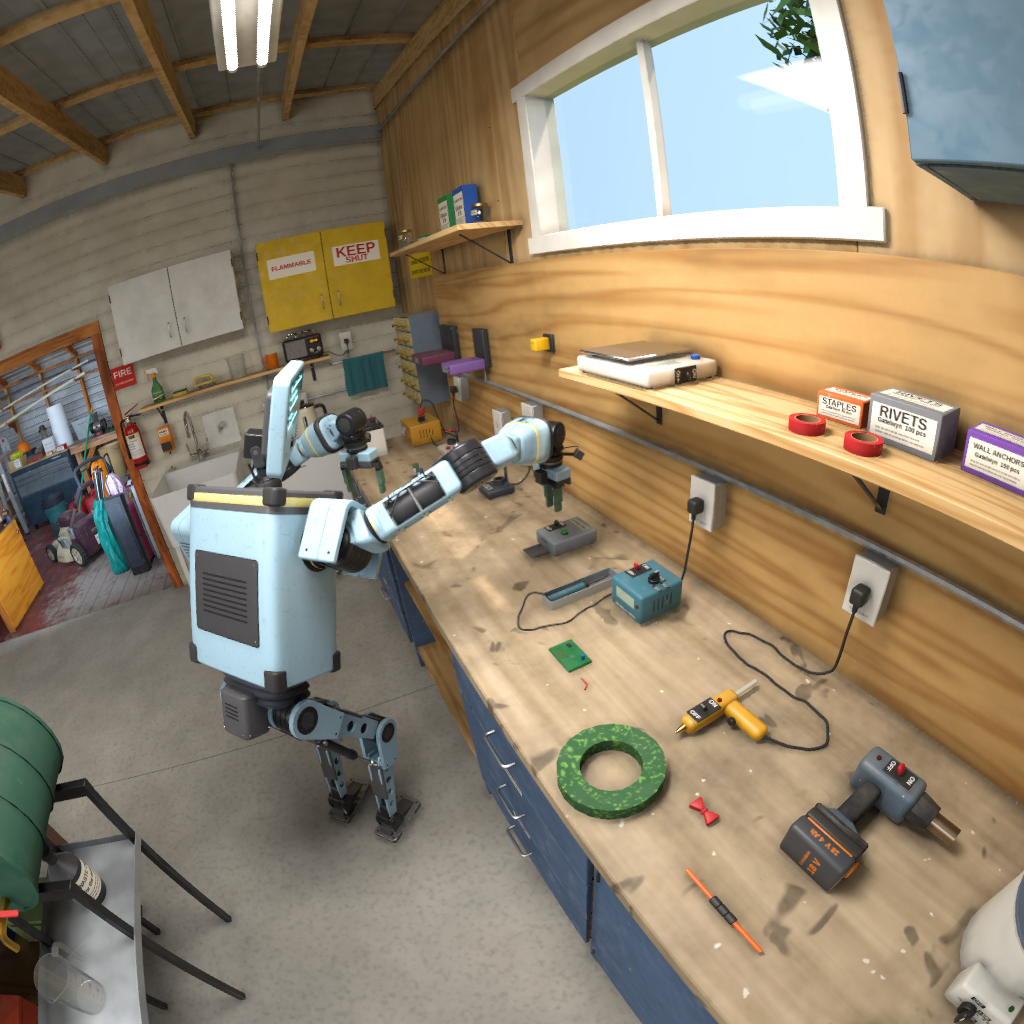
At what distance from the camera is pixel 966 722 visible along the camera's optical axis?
2.069 ft

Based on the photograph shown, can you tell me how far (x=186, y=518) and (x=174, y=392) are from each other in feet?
6.901

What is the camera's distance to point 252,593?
3.401 feet

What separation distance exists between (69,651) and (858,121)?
14.488 feet

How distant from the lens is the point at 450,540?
5.400ft

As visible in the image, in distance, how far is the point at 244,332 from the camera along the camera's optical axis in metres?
2.896

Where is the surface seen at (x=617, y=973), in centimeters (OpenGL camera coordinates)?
(24.8, -108.3, -86.6)

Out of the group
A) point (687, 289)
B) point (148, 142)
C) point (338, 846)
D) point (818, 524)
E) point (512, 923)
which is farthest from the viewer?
point (148, 142)

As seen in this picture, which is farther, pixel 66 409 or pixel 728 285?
pixel 66 409

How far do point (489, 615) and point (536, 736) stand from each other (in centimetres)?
40.7

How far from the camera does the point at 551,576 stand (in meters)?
1.403

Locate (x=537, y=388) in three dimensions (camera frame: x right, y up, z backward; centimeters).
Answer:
(9.2, 44.6, -184.3)

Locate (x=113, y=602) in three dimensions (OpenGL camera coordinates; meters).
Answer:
(-3.029, -0.688, -3.111)

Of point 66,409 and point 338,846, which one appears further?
point 66,409

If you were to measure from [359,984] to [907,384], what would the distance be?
6.504ft

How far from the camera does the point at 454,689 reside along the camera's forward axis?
2065mm

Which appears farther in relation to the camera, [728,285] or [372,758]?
[372,758]

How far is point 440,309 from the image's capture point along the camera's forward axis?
2.550m

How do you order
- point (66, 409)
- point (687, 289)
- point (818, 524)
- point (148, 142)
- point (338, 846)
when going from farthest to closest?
1. point (66, 409)
2. point (148, 142)
3. point (338, 846)
4. point (687, 289)
5. point (818, 524)

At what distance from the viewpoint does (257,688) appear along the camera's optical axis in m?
1.096

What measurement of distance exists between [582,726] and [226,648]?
2.717 feet

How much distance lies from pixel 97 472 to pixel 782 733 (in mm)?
4600

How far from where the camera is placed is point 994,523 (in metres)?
0.410
